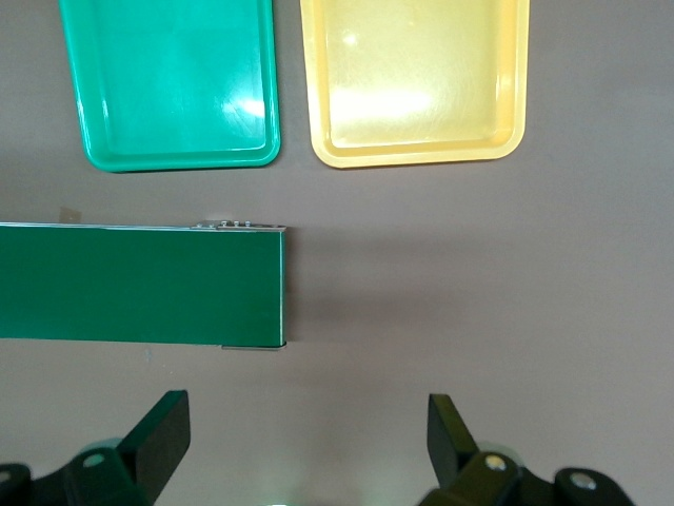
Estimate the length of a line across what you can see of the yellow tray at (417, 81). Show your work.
Physical size ≈ 26.6 cm
Opposite edges: (308, 83), (526, 83)
Apparent size = 526 - 308 = 218 px
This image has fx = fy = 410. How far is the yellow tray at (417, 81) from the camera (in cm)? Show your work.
Distance from the camera = focal length · physical size / apparent size = 410 · 26.6 / 218 = 50.0 cm
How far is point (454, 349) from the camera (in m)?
0.593
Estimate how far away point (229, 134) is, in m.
0.533
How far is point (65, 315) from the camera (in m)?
0.516
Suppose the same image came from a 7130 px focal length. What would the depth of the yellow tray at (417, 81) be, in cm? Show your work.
Distance from the camera = focal length · physical size / apparent size = 7130 · 26.6 / 218 = 870.0 cm
